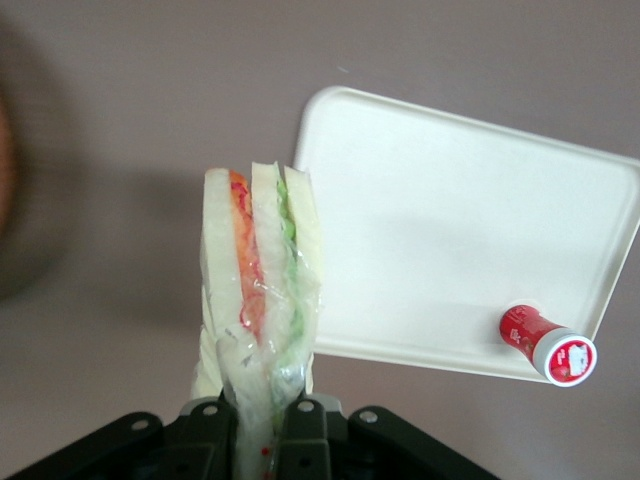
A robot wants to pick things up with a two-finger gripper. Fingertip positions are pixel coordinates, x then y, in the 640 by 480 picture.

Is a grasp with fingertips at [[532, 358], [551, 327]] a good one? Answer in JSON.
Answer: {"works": false, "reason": "too_narrow"}

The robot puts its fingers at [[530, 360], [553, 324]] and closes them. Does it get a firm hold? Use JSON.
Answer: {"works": false, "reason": "too_narrow"}

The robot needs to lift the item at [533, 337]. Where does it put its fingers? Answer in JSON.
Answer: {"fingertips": [[526, 374], [573, 318]]}

